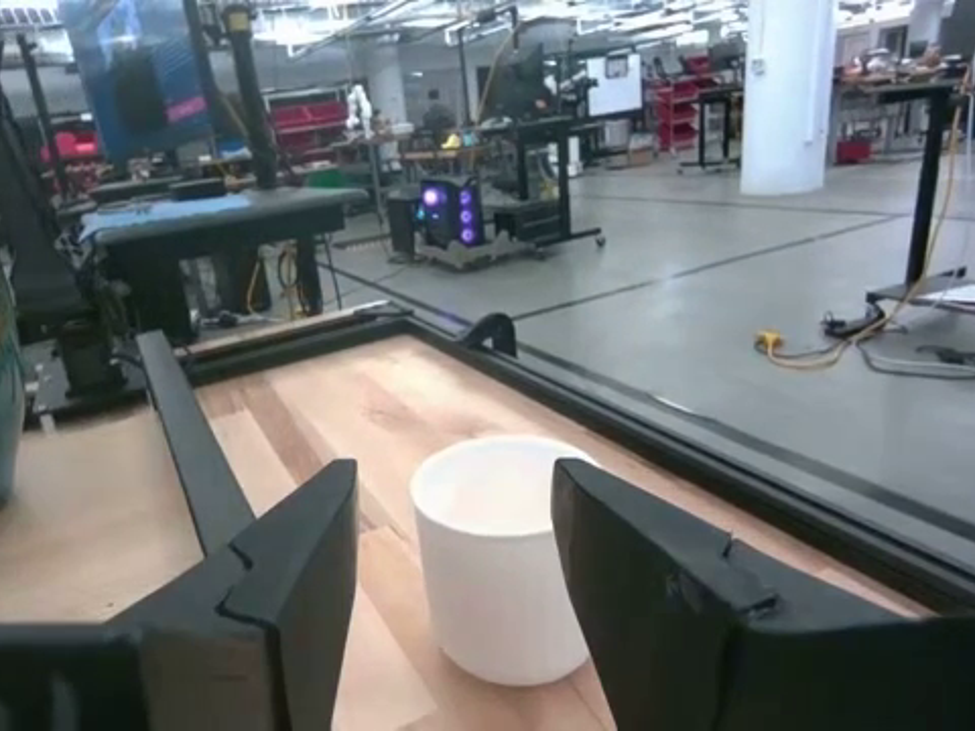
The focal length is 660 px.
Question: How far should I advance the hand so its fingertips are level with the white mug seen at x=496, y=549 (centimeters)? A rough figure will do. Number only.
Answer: 13

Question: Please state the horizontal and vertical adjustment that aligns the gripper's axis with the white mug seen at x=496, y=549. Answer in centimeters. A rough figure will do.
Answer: right by 3, down by 11

